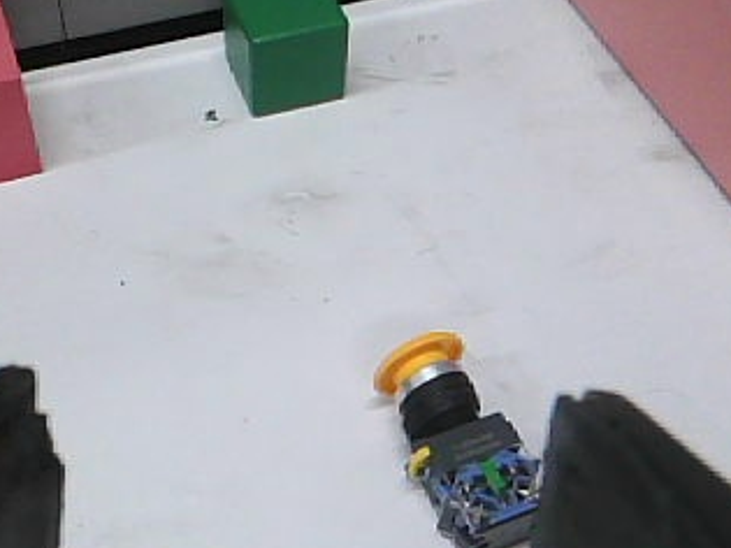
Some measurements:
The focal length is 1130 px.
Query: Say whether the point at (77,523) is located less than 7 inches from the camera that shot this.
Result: no
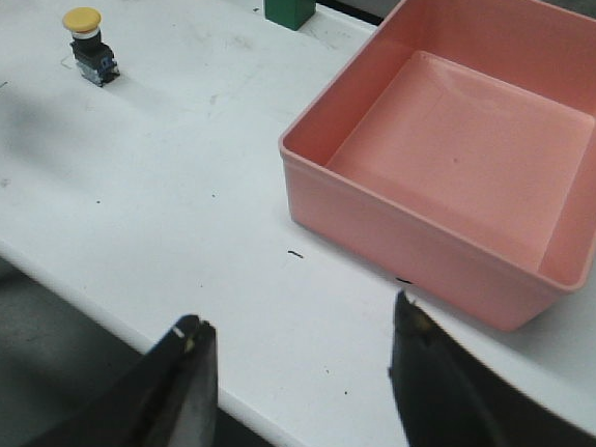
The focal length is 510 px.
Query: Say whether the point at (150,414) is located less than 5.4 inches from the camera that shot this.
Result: yes
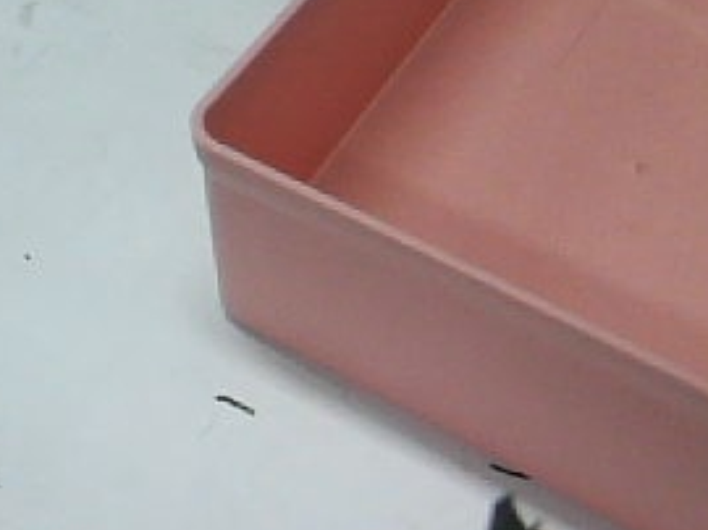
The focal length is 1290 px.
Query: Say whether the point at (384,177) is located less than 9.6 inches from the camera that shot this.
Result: no
